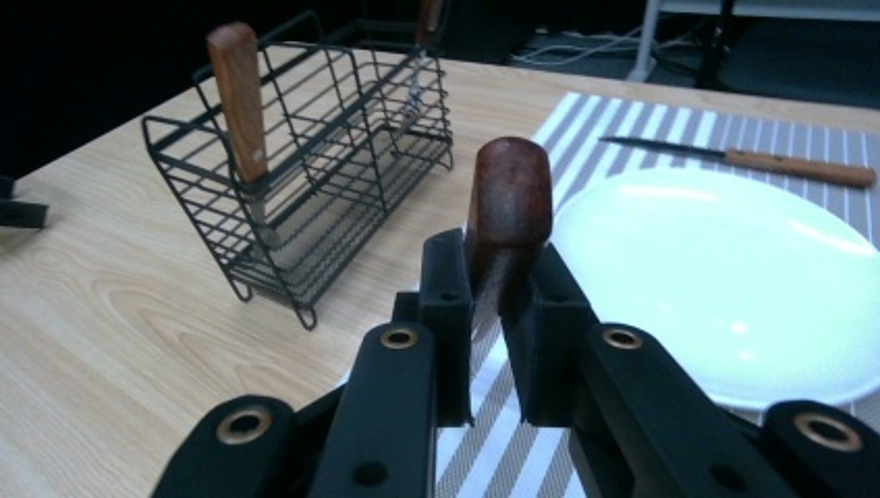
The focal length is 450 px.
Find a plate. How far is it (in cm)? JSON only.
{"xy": [712, 262], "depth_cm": 30.5}
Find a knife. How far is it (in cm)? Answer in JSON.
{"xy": [845, 175], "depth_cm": 34.4}
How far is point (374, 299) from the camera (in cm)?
31.9
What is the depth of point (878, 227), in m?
0.315
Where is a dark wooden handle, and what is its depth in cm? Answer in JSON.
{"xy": [231, 38], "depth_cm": 15.9}
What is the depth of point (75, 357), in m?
0.311
